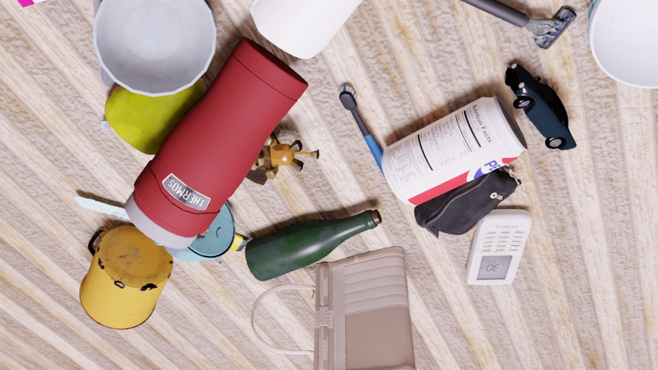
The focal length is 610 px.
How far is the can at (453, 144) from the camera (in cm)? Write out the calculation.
Edges: (387, 183), (515, 119)
Physical size across the line of sight ≈ 14.7 cm
Size in the image = √((515 − 387)² + (183 − 119)²) = 143 px
Distance = focal length × physical size / size in the image = 610 × 14.7 / 143 = 62.7 cm
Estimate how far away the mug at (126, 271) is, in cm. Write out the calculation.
Edges: (140, 231), (97, 323)
Physical size across the line of sight ≈ 12.9 cm
Size in the image = √((140 − 97)² + (323 − 231)²) = 102 px
Distance = focal length × physical size / size in the image = 610 × 12.9 / 102 = 77.1 cm
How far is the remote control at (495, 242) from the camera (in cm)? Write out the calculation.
Edges: (507, 208), (488, 285)
Physical size across the line of sight ≈ 9.9 cm
Size in the image = √((507 − 488)² + (285 − 208)²) = 79 px
Distance = focal length × physical size / size in the image = 610 × 9.9 / 79 = 76.4 cm
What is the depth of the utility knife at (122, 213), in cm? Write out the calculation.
Edges: (78, 204), (245, 243)
Physical size across the line of sight ≈ 21.5 cm
Size in the image = √((245 − 78)² + (243 − 204)²) = 171 px
Distance = focal length × physical size / size in the image = 610 × 21.5 / 171 = 76.7 cm
